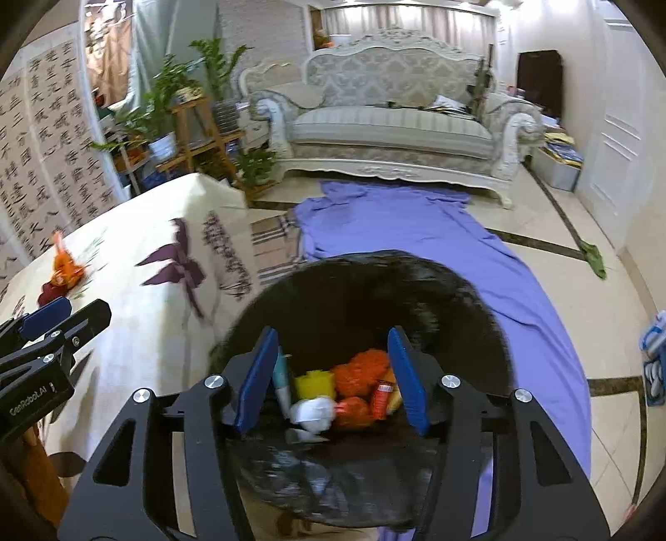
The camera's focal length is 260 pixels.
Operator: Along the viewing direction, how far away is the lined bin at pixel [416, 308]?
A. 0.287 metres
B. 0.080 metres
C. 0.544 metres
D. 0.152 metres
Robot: A.
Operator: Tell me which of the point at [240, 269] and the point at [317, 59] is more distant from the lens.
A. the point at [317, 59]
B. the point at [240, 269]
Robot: A.
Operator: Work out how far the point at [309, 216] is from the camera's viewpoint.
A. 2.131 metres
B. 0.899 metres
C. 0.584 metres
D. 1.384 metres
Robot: D.
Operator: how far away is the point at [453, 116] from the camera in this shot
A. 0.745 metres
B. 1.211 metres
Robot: B.
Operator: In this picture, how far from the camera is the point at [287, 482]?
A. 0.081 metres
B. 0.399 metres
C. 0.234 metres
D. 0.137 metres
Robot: D.
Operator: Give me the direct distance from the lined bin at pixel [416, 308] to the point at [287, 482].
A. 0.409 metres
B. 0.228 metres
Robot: B.
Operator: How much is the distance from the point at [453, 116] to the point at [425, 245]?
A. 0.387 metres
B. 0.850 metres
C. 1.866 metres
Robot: B.
